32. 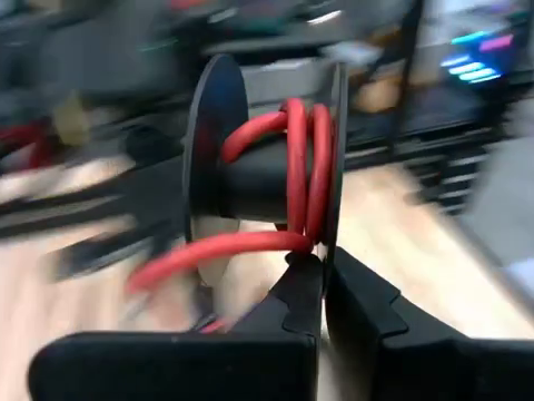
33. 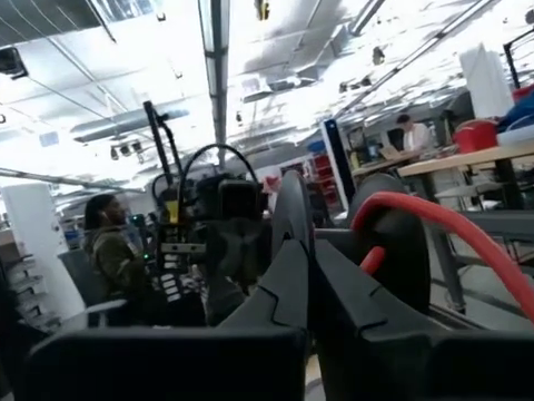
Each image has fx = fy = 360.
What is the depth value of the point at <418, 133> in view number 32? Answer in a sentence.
The point at <418, 133> in view number 32 sits 71.3 centimeters from the camera.
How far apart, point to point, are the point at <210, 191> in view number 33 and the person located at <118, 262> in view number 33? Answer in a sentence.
A string stretched from the point at <210, 191> in view number 33 to the person located at <118, 262> in view number 33 would measure 225.6 centimeters.
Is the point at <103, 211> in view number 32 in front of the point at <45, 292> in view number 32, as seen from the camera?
No
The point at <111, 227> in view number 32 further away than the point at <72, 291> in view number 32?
Yes
